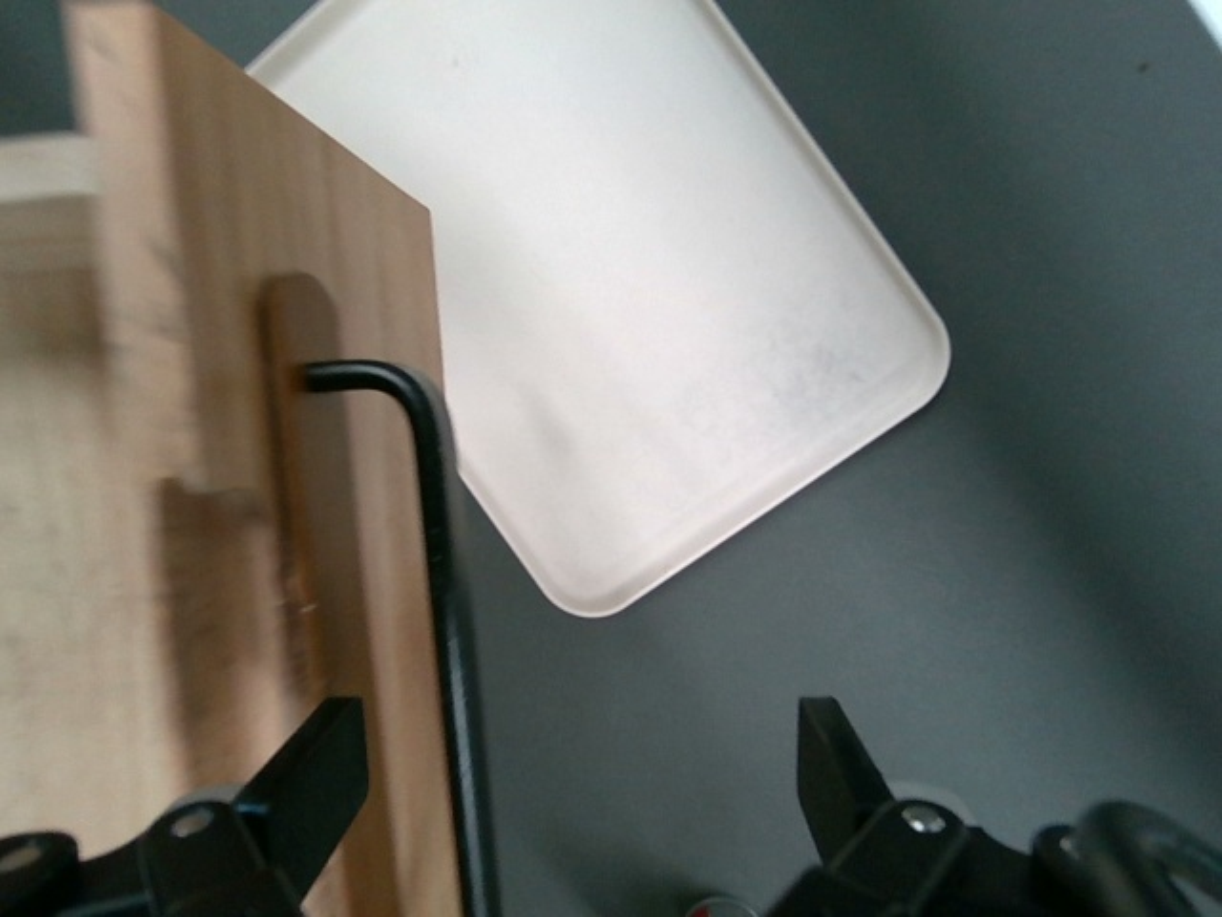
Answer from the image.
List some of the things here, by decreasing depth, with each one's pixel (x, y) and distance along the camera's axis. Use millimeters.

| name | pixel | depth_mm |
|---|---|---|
| white plastic tray | [667, 314] | 424 |
| wooden drawer | [155, 648] | 127 |

